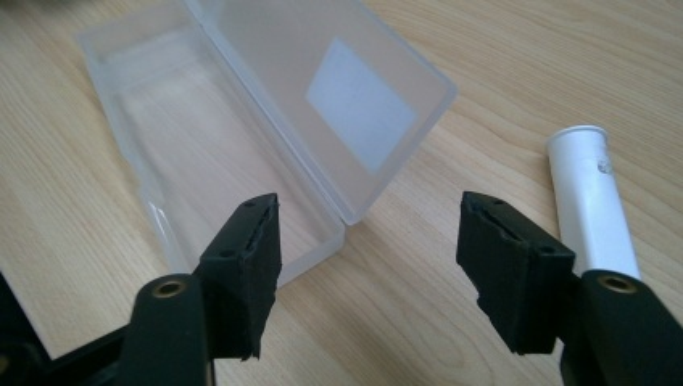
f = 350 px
which one is more distant pixel 261,361 or pixel 37,253

Pixel 37,253.

Give me the direct distance from pixel 244,364 to pixel 511,367. Measure in m.

About 0.108 m.

Find the distance between pixel 604,242 and pixel 176,229. Measure in m.

About 0.193 m.

Need depth of pixel 203,222 from the camera. Measure in m.

About 0.175 m.

Under 0.08 m from the camera, pixel 244,364? True or false?

False.

Give me the range from the camera to pixel 511,367. Measure in m.

About 0.140 m.

Judging from the image, how far is pixel 261,361 from pixel 37,253, in m?

About 0.125 m.

Need depth of pixel 176,229 from the camera. Measure in m.

About 0.174 m.

